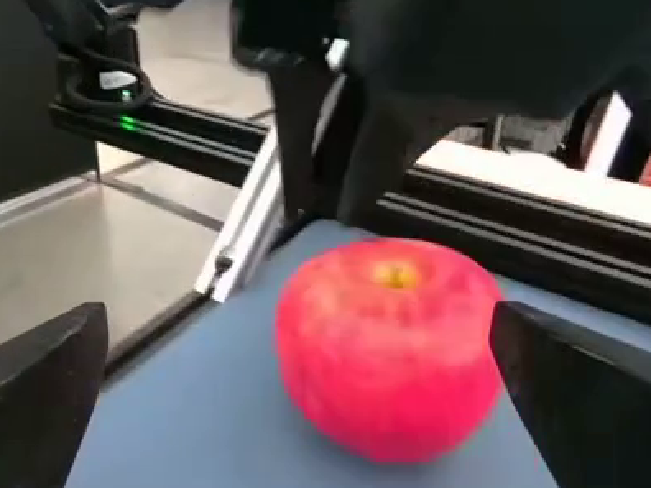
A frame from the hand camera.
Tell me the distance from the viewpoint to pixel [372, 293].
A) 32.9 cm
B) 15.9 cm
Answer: B
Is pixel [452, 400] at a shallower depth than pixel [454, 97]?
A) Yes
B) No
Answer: B
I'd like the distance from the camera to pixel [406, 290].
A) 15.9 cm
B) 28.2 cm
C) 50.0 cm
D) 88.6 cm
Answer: A
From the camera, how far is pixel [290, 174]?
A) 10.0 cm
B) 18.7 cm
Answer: B
